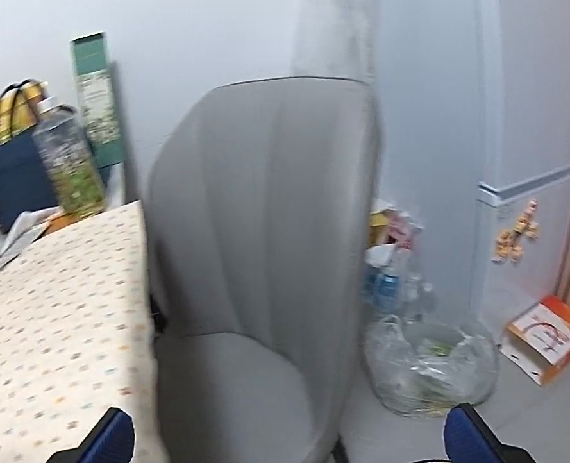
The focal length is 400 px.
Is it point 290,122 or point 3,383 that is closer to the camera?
point 3,383

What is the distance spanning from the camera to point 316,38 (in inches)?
40.99

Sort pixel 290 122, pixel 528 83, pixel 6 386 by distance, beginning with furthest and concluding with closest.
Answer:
1. pixel 528 83
2. pixel 290 122
3. pixel 6 386

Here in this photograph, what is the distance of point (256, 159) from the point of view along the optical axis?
2.057 ft

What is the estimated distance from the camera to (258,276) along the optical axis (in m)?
0.675

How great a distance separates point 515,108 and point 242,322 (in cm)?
74.0

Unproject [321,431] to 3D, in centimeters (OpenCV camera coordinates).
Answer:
(5.4, 29.0, 52.0)

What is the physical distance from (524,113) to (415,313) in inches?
25.36

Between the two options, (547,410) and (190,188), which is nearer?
(190,188)

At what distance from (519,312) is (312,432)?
0.887 metres

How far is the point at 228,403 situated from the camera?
606 mm

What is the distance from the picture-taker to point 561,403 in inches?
34.15

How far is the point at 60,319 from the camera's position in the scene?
15.25 inches

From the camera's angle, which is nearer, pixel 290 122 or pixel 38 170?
pixel 290 122

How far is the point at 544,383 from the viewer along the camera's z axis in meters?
0.943

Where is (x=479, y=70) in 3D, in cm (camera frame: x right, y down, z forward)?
(40.8, -36.2, 72.5)

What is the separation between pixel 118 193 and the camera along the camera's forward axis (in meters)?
0.745

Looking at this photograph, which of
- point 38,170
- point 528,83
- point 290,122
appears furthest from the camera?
point 528,83

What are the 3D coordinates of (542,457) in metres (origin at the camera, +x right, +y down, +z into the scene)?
(0.686, 0.561, 0.744)

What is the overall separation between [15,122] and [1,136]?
0.147 feet

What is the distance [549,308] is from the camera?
107.5 centimetres

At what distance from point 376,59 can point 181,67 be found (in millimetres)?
534

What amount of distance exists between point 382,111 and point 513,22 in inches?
20.20
